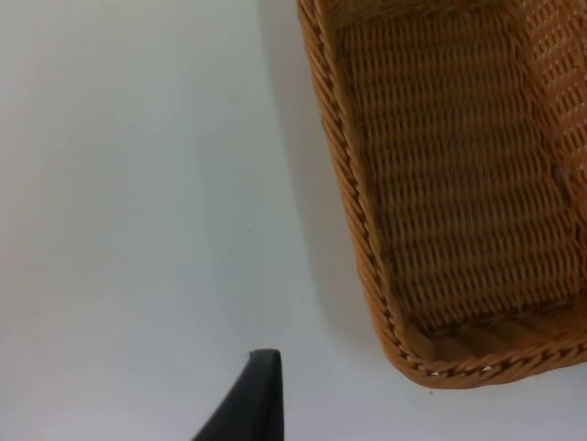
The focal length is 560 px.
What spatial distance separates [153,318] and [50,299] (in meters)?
0.07

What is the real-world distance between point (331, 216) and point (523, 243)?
0.14m

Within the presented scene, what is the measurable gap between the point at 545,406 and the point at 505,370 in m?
0.09

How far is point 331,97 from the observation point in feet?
1.17

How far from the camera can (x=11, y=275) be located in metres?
0.36

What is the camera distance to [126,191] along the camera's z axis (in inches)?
15.26

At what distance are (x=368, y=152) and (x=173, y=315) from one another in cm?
17.6

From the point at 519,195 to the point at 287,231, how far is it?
0.17 m

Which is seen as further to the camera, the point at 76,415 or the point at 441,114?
the point at 441,114

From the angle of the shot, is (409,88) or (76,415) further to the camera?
(409,88)

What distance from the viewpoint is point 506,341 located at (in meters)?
0.34

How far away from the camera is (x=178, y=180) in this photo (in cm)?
39.4

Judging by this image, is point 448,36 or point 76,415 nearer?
point 76,415

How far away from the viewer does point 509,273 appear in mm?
391

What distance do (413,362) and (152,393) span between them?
0.16m

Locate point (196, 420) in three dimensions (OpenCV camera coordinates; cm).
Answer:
(-6.2, 11.8, 35.2)

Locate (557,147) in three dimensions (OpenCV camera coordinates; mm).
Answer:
(188, -60, 410)

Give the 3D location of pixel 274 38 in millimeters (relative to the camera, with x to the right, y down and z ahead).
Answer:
(-17, -147, 434)

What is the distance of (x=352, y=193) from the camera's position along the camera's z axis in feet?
1.11

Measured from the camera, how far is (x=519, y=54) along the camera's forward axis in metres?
0.43

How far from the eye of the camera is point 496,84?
427mm
